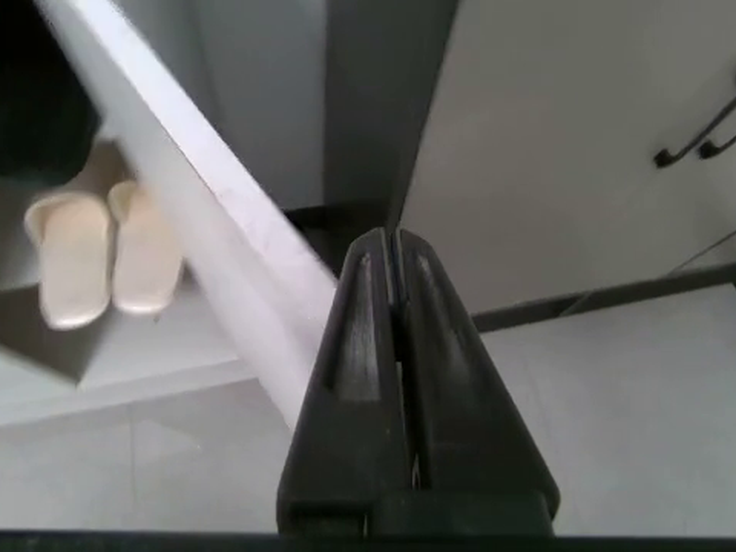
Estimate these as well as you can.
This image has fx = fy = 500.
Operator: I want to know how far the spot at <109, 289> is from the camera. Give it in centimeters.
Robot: approx. 54.0cm
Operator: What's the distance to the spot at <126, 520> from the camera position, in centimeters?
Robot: approx. 77.8cm
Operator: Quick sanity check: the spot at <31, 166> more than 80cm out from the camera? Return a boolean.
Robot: false
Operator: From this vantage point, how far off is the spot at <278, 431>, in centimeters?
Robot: approx. 84.4cm
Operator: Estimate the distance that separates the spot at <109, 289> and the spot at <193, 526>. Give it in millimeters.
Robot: approx. 443mm
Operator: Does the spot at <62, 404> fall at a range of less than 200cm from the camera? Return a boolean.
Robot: true
